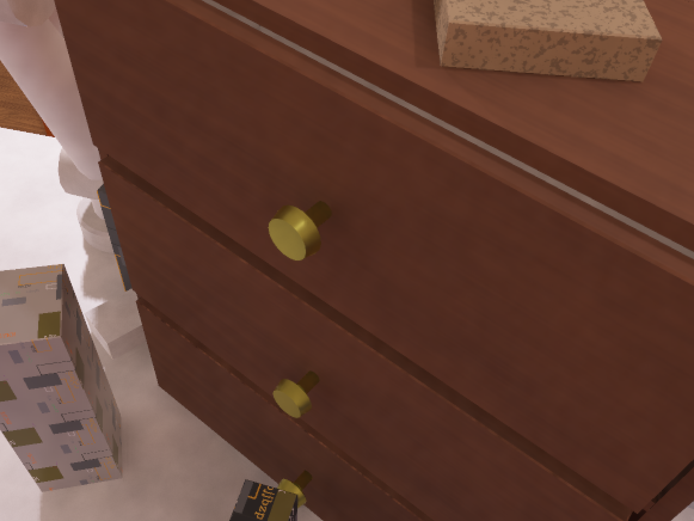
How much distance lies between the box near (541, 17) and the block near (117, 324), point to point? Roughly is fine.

58 cm

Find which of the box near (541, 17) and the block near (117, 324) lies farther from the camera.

the block

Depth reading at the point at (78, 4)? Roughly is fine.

39 cm

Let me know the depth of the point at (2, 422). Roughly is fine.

54 cm

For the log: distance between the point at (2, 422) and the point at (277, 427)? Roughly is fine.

21 cm

